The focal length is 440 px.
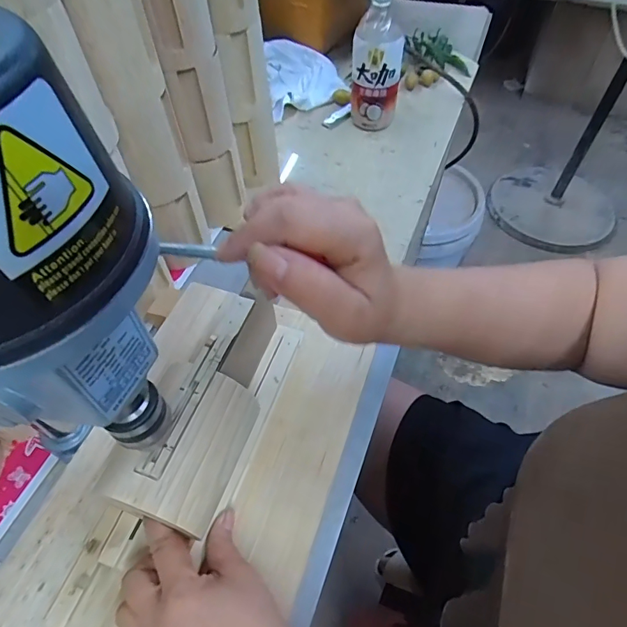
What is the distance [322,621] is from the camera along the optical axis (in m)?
0.875

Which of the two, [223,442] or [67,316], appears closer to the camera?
[67,316]

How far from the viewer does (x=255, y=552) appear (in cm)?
32.9

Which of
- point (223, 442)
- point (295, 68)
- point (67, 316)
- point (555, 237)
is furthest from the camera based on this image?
point (555, 237)

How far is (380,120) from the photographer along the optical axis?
66.4 centimetres

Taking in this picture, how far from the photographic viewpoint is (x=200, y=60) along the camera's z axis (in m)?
0.424

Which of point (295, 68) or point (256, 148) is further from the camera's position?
point (295, 68)

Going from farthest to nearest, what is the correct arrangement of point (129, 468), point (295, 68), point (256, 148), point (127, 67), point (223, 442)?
point (295, 68)
point (256, 148)
point (127, 67)
point (223, 442)
point (129, 468)

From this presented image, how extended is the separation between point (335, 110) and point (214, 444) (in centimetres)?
57.8

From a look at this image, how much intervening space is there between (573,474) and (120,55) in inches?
16.38

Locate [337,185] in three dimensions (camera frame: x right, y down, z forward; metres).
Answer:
(0.033, -0.176, 0.612)

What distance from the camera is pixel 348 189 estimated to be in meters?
0.612

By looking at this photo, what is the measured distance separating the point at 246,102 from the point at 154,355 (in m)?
0.407

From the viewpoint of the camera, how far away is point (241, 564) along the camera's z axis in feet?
0.962

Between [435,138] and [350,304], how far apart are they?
54.8 centimetres

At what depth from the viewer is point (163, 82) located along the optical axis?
40.1 centimetres

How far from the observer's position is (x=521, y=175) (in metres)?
1.628

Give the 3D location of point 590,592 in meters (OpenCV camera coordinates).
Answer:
(0.109, 0.109, 0.175)

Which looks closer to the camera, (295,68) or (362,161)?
(362,161)

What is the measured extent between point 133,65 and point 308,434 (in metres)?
0.339

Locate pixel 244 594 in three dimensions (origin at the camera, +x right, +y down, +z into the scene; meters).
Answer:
(-0.042, 0.172, 0.272)

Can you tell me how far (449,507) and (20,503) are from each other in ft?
1.321

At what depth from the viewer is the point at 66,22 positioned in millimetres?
287
